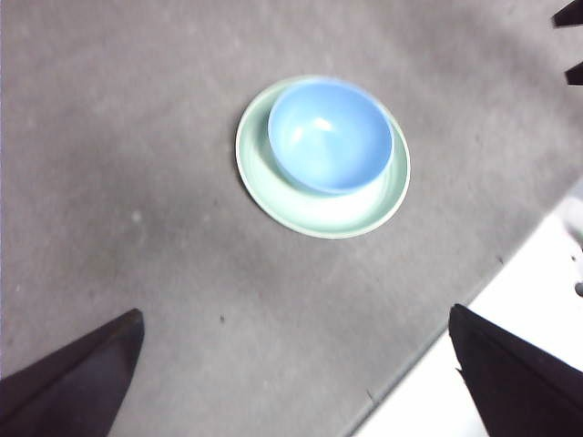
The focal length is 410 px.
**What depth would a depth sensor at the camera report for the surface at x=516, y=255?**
48.5 cm

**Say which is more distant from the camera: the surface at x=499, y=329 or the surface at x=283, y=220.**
The surface at x=283, y=220

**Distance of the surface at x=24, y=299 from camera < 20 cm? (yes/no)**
No

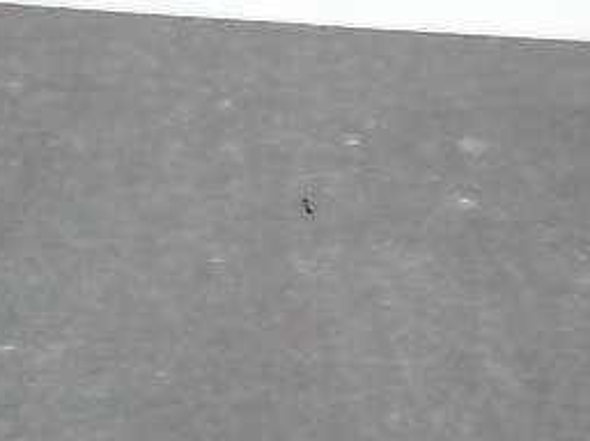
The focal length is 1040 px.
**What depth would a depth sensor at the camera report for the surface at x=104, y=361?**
35.6 cm

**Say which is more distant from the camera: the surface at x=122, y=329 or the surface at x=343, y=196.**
The surface at x=343, y=196

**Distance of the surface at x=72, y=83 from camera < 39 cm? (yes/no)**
No

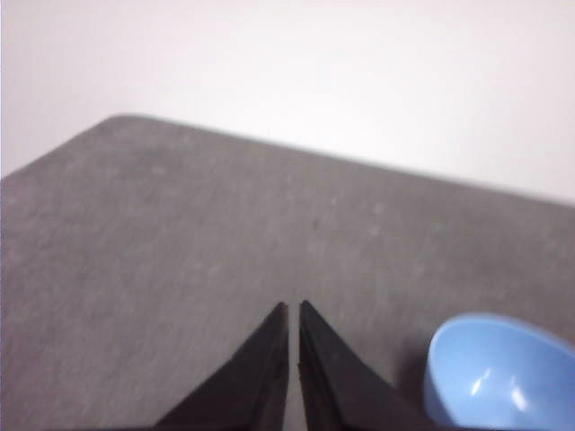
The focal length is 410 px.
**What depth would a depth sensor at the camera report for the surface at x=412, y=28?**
64.6 cm

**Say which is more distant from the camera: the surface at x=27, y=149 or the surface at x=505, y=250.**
The surface at x=27, y=149

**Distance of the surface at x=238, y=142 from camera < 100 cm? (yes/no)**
Yes

